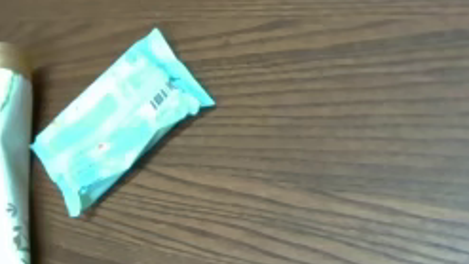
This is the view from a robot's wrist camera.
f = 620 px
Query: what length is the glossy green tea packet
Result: I'd put the glossy green tea packet at 124 millimeters.
